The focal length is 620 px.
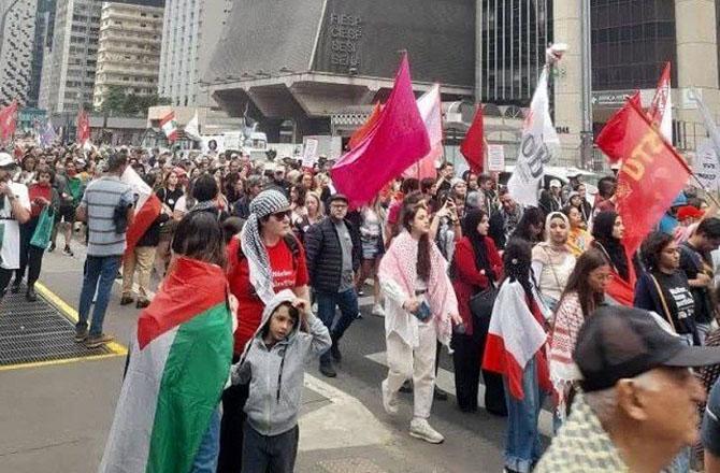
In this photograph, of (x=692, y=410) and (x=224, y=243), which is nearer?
(x=692, y=410)

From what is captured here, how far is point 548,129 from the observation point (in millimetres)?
8664

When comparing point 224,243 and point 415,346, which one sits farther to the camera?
point 415,346

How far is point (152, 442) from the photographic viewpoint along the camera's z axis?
2.69 metres

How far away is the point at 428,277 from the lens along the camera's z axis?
194 inches

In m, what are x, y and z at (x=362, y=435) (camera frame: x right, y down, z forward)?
(0.02, 1.47, 4.57)

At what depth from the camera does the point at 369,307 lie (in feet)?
29.7

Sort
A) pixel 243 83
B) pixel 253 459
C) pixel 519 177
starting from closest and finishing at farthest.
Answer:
1. pixel 253 459
2. pixel 519 177
3. pixel 243 83

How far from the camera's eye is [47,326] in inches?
269

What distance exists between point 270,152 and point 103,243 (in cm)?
2637

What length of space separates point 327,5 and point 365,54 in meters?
5.51

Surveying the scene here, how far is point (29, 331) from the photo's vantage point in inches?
260

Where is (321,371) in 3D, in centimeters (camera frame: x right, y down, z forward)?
(-37, 131, 599)

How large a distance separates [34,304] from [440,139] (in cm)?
646

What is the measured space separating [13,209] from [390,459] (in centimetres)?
441

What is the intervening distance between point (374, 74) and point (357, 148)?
52.6m

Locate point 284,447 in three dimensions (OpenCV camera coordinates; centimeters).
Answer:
(-39, 108, 316)

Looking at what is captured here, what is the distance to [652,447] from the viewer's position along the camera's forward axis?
1322 mm

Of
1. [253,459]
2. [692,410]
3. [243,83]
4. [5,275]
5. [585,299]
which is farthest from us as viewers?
[243,83]

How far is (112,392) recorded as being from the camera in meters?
5.04

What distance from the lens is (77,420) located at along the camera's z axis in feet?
14.6

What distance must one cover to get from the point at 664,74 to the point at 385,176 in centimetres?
415
